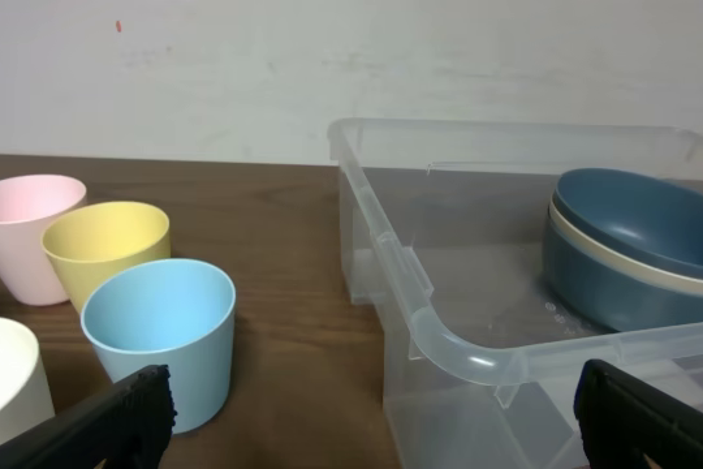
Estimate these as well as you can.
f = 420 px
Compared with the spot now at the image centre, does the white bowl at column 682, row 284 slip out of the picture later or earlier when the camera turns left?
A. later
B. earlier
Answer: B
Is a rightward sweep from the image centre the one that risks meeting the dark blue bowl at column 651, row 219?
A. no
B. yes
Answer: B
